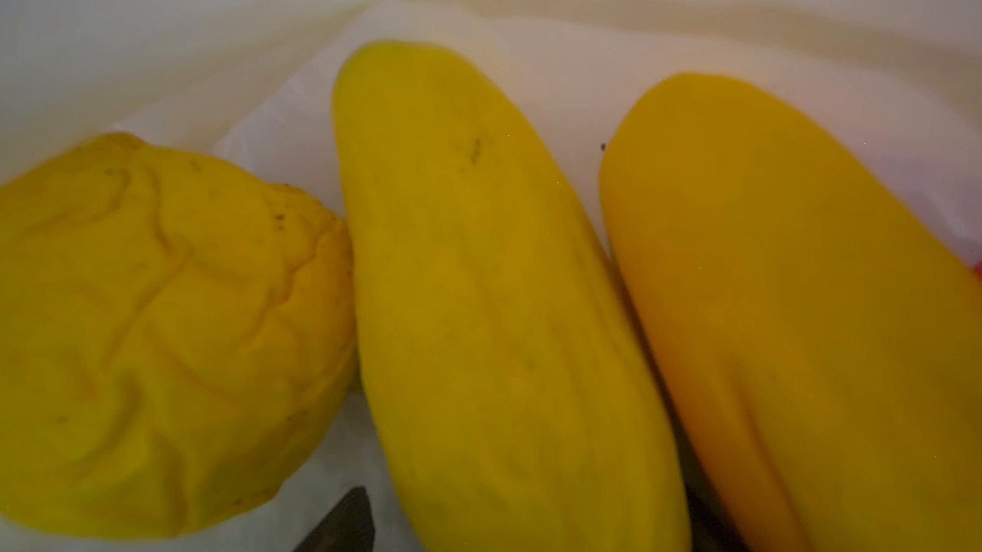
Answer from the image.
- If the photo were rotated a quarter turn clockwise, would the orange fruit near [844, 361] end up nearer the bottom or top?
- bottom
- Would the wrinkled round yellow fruit near [130, 336] appear on the left or right if this photo were shown unmirrored?
- left
- Would sliding the long yellow fruit near [495, 330] leftward in the image start closing the horizontal gap to the orange fruit near [844, 361]?
- no
- Should someone behind the camera, looking the same way, grab the wrinkled round yellow fruit near [130, 336] with their left or right hand if they want to reach across their body?
- right
